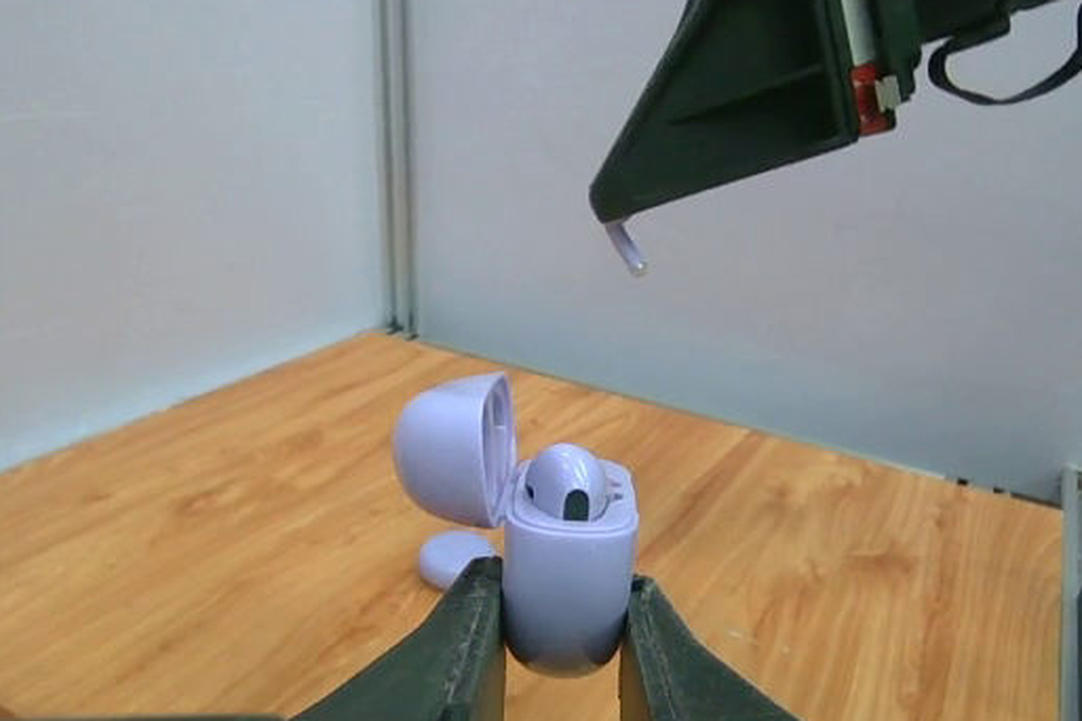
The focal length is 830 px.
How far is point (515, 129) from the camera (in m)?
0.850
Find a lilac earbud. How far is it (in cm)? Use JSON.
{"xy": [566, 509], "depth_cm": 12.1}
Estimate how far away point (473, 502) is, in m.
0.122
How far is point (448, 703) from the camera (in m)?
0.086
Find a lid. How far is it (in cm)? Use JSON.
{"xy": [454, 445], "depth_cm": 12.0}
